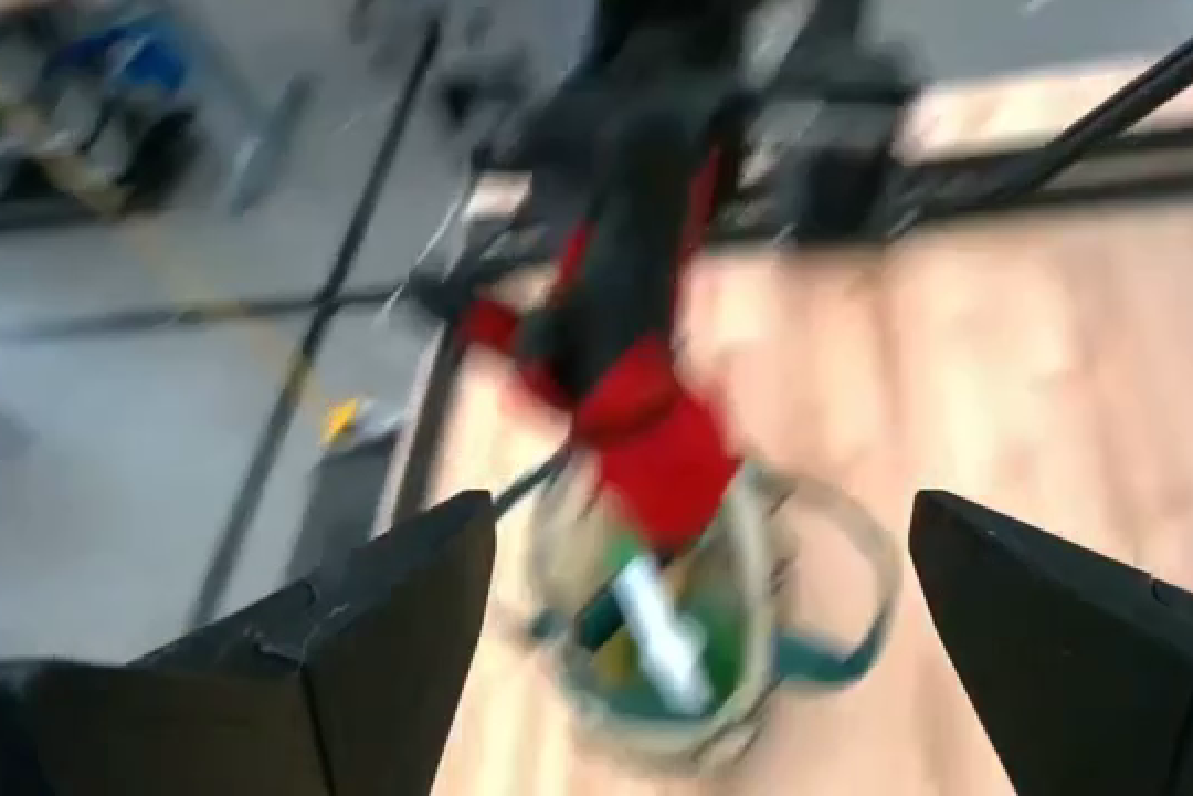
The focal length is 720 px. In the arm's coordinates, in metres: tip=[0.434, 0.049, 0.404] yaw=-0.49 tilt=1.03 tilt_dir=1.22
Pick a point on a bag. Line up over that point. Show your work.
Bag: pixel (714, 629)
Where the gripper would land: below the image
Offset right in the image ~ -0.039 m
Offset up in the image ~ 0.092 m
Image right, in the arm's axes = (cos(yaw), sin(yaw)) = (cos(-0.49), sin(-0.49)) = (0.882, -0.471)
Image up, in the arm's axes = (-sin(yaw), cos(yaw)) = (0.471, 0.882)
Move = offset right * image right + offset up * image up = -0.039 * (0.882, -0.471) + 0.092 * (0.471, 0.882) = (0.009, 0.100) m
Target = tip + move = (0.434, 0.049) + (0.009, 0.100) = (0.443, 0.149) m
Distance to move = sqrt(0.009**2 + 0.100**2) = 0.100 m
Lined up before moving (within 0.02 m)? 0.100 >= 0.02, so no
